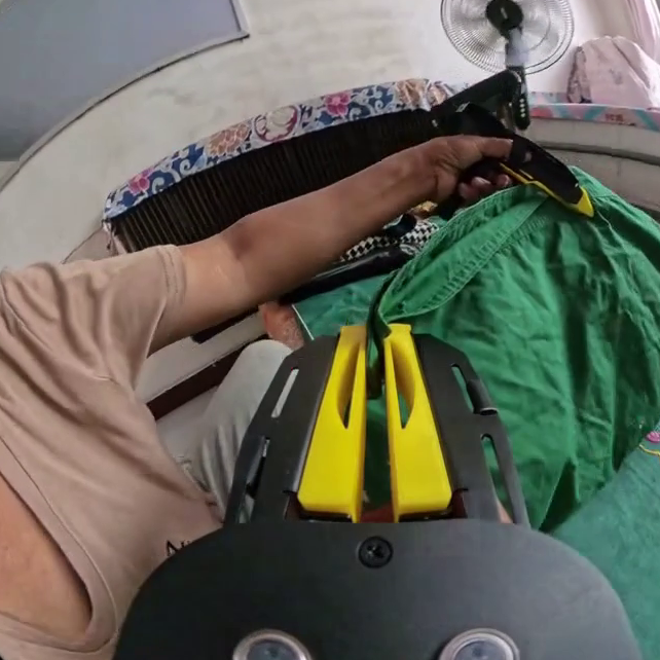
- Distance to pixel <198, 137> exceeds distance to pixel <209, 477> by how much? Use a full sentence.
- The depth gap between pixel <209, 477> and the farther pixel <198, 137> is 0.621 m.
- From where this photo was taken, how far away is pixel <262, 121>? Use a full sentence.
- The camera is separated from pixel <262, 121> by 1.050 m.
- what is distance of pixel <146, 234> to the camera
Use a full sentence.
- Along the camera's viewing axis, pixel <146, 234> is 1.123 m out.
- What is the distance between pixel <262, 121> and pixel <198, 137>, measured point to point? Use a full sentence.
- A string stretched from pixel <262, 121> to pixel <198, 137> would measure 0.319 m.
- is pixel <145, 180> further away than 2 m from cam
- No.
